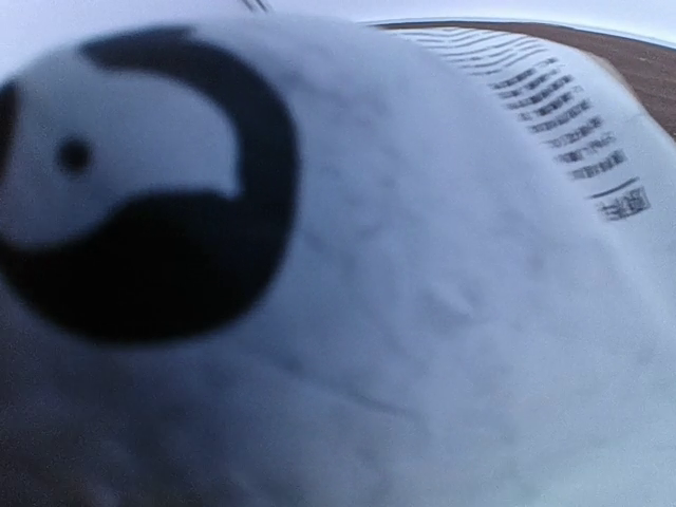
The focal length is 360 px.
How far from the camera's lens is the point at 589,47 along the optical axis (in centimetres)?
29.0

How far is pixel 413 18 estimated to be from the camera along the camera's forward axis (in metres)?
0.457

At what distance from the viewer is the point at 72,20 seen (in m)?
0.357

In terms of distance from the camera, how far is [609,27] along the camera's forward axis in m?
0.288

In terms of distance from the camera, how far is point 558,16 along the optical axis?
0.326 meters

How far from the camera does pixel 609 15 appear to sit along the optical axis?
10.97 inches
